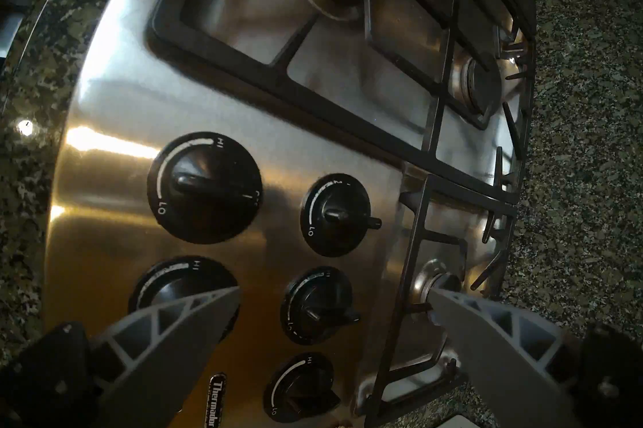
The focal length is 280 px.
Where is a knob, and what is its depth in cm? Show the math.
Position in the image: (170, 282)
Opposite edges: (134, 290), (224, 267)
Size in pixels = √((224 - 134)² + (290 - 267)²) = 93 px
True size ≈ 5.4 cm
Distance from the camera = focal length × true size / size in pixels = 280 × 5.4 / 93 = 16.3 cm
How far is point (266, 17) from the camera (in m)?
0.193
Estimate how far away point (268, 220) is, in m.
0.195
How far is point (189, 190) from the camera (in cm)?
14.0
